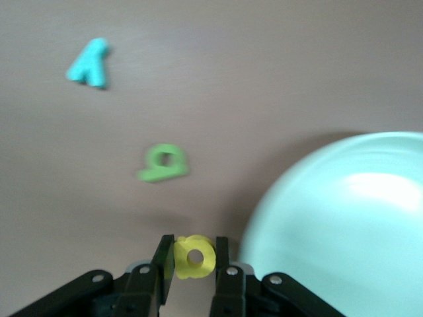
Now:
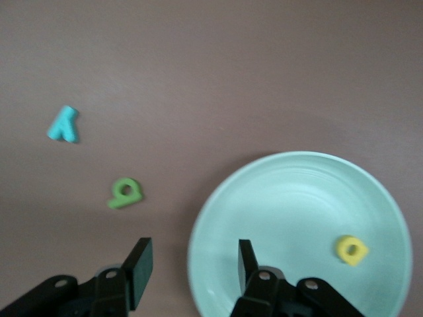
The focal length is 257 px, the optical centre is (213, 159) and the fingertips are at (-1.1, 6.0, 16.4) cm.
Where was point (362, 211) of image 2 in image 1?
out of view
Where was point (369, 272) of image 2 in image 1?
out of view
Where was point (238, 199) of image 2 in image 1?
[311, 193]
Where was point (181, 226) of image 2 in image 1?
[233, 215]
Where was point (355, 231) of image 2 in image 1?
out of view
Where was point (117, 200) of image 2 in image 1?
[152, 171]
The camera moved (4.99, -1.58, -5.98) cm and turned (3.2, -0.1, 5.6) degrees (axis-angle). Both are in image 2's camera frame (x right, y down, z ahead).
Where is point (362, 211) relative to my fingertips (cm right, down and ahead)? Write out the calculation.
Same point in image 1: out of view, so can't triangulate
Estimated depth ~ 24.2 cm
Right of the camera ~ 14.2 cm
Down from the camera ~ 5.0 cm
Offset = (right, down, depth) - fingertips = (14.2, 5.0, 24.2) - (-1.1, 6.0, 16.4) = (15.3, -1.0, 7.8) cm
Between the fingers? no
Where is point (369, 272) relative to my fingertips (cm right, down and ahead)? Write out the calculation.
Same point in image 1: out of view, so can't triangulate
Estimated depth ~ 24.5 cm
Right of the camera ~ 15.2 cm
Down from the camera ~ 10.9 cm
Offset = (right, down, depth) - fingertips = (15.2, 10.9, 24.5) - (-1.1, 6.0, 16.4) = (16.3, 4.9, 8.1) cm
Between the fingers? no
